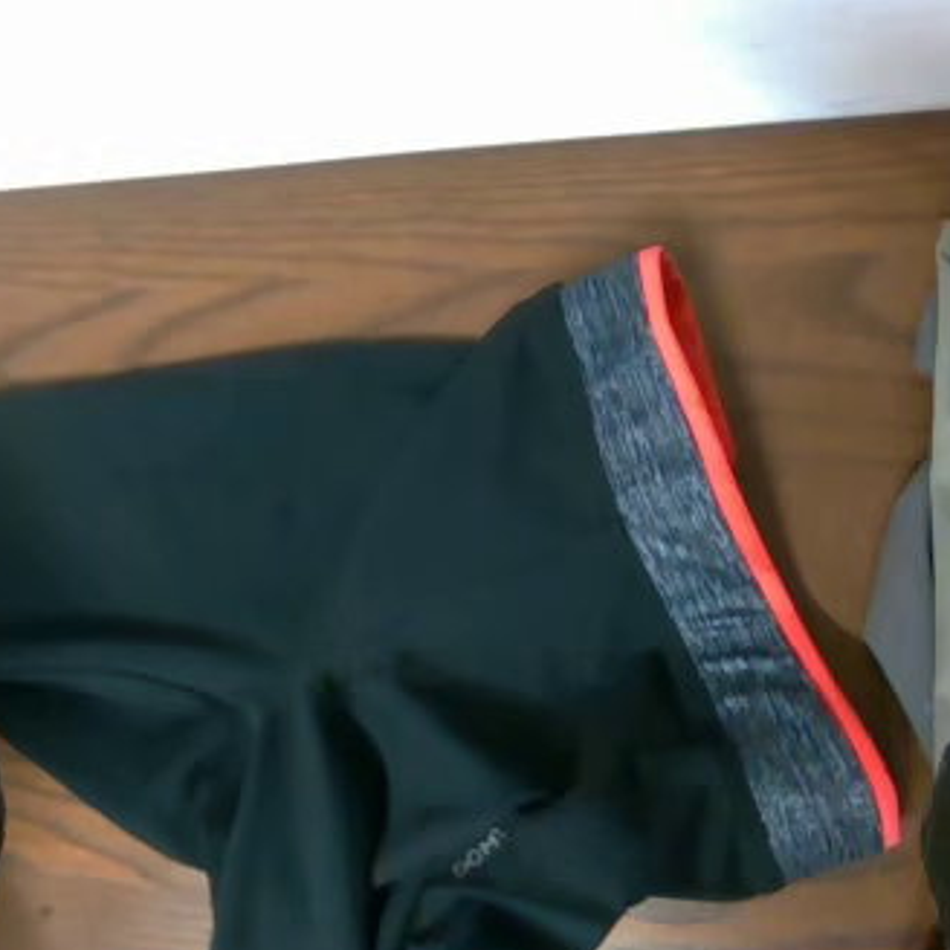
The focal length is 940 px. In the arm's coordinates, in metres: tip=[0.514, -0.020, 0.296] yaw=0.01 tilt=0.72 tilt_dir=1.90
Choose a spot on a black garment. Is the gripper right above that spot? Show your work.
Black garment: at (346, 592)
Going straight down, the gripper lands at: (664, 732)
Gap right in the picture ≈ -0.138 m
Gap up in the picture ≈ 0.059 m
Picture right, in the arm's axes = (cos(yaw), sin(yaw)) = (cos(0.01), sin(0.01)) = (1.000, 0.010)
Picture up, in the arm's axes = (-sin(yaw), cos(yaw)) = (-0.010, 1.000)
Move = gap right * picture right + gap up * picture up = -0.138 * (1.000, 0.010) + 0.059 * (-0.010, 1.000) = (-0.139, 0.058) m
Goal = tip + move = (0.514, -0.020) + (-0.139, 0.058) = (0.375, 0.038) m
Length of the move = sqrt((-0.139)^2 + 0.058^2) = 0.151 m
Lined up (within 0.02 m)? 0.151 >= 0.02, so no
